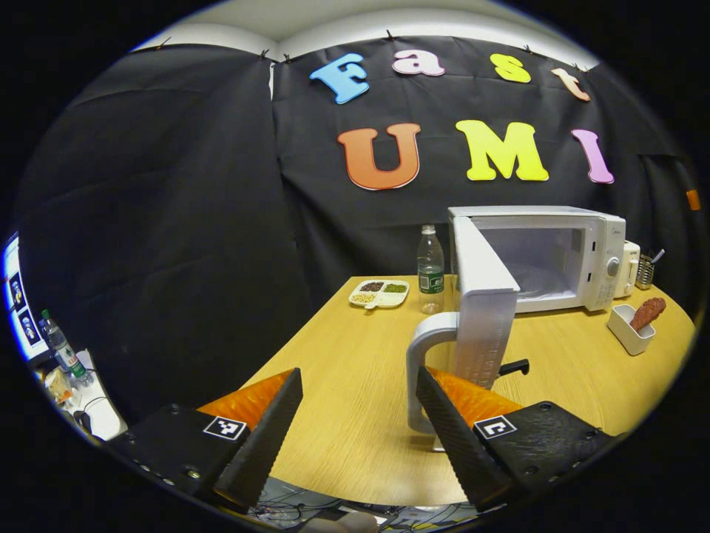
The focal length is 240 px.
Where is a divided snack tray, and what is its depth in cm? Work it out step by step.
Pixel: (371, 295)
Edges: (351, 293), (407, 293)
Size in the image = 407 - 351 = 56 px
Physical size: about 15.1 cm
Depth = focal length * physical size / size in the image = 240 * 15.1 / 56 = 64.7 cm
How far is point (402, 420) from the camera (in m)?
0.237
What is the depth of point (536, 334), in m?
0.345
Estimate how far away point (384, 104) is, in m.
0.688
